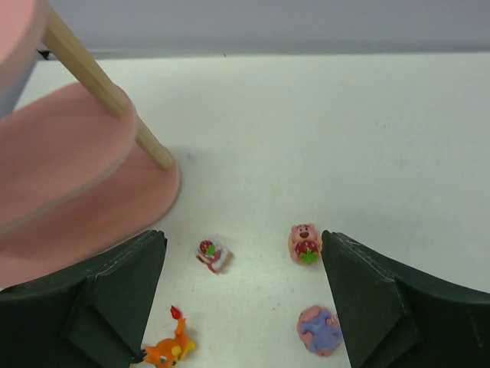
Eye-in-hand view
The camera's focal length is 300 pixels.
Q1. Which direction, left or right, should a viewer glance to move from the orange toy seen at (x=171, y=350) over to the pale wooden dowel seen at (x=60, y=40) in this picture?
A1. left

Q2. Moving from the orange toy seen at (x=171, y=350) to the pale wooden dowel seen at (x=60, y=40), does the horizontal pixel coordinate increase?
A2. no

